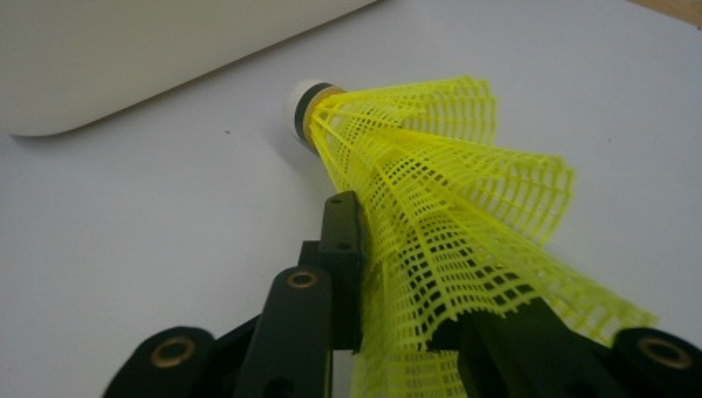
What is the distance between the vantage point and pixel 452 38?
0.209 meters

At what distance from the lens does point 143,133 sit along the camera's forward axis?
162mm

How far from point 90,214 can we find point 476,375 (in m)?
0.146

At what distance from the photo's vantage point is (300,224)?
13.8 centimetres

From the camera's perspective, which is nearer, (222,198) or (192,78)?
(222,198)

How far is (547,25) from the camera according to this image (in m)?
0.220

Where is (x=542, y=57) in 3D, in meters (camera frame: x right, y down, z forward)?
(0.108, -0.080, 0.201)

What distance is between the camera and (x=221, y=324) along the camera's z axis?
0.116 m

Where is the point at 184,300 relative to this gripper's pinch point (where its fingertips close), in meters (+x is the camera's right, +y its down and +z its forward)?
(-0.064, 0.028, 0.008)

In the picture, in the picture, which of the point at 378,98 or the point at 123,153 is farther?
the point at 123,153

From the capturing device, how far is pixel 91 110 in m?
0.153

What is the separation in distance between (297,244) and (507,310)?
8.5 cm

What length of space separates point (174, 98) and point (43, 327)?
0.357 ft

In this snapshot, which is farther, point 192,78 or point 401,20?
point 401,20

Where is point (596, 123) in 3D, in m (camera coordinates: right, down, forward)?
(0.119, -0.036, 0.172)

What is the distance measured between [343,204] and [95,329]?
94 mm

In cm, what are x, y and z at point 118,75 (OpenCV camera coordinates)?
(-9.7, -5.2, 15.0)

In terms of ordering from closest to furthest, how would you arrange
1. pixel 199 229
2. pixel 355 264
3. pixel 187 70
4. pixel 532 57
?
pixel 355 264
pixel 199 229
pixel 187 70
pixel 532 57

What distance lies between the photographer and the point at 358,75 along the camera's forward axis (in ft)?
0.617

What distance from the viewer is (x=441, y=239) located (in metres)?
0.074

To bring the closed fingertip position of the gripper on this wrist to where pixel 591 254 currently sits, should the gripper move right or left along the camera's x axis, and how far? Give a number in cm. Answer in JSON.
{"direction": "right", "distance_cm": 8.1}

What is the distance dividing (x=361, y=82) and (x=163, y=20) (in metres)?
0.092

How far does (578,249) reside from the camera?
134 millimetres

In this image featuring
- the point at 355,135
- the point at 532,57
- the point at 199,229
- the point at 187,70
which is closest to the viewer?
the point at 355,135

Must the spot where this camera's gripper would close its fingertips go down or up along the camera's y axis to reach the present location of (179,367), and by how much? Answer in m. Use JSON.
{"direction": "down", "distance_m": 0.019}

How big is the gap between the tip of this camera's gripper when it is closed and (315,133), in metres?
0.035
